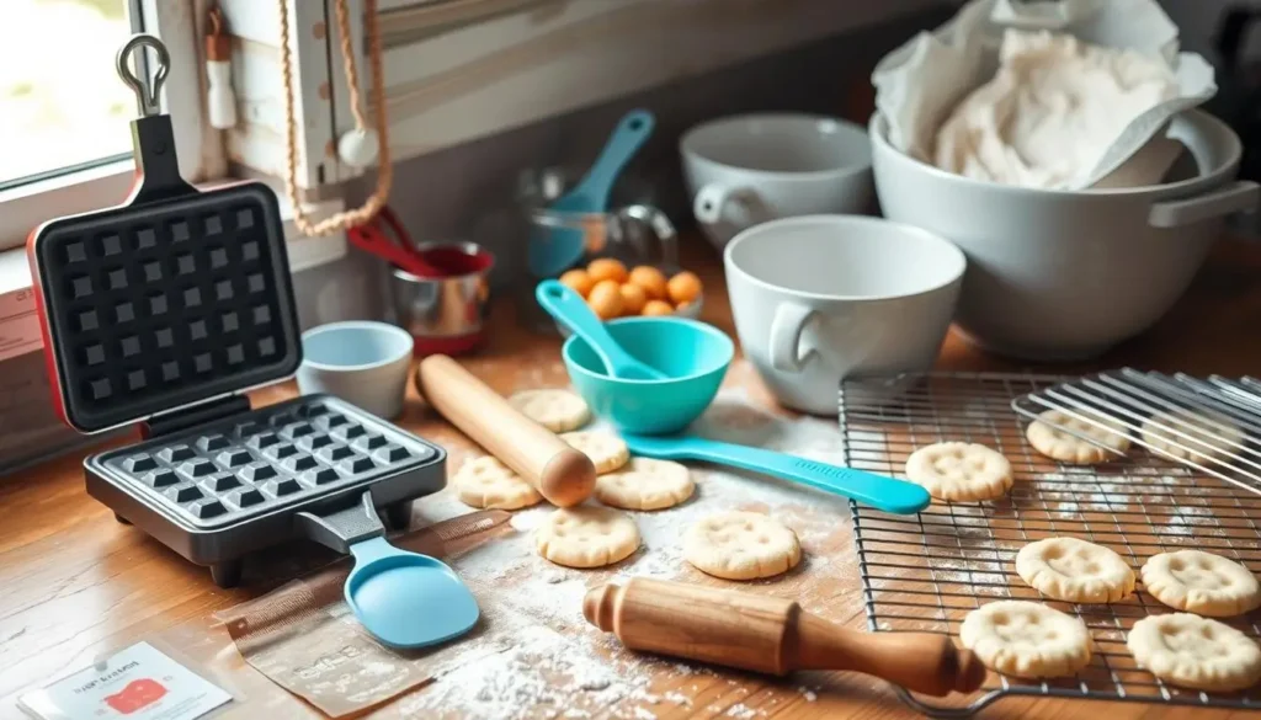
**Can you tell me whether the teal plastic bowl at column 665, row 353 or the cookie dough round at column 1027, row 639 is closer to the camera?**
cookie dough round

**how wide the teal plastic bowl at column 665, row 353 is (feet)? Number only.**
0.4

**Confirm or deny: the wooden rolling pin at column 772, row 634 is wider than 0.058 ft.**
Yes

